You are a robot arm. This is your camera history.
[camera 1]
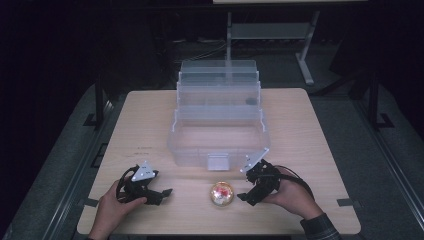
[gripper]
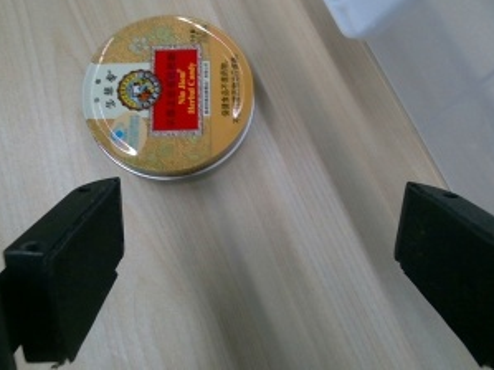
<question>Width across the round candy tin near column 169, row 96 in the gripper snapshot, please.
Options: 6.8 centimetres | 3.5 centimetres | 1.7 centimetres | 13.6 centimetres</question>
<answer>6.8 centimetres</answer>
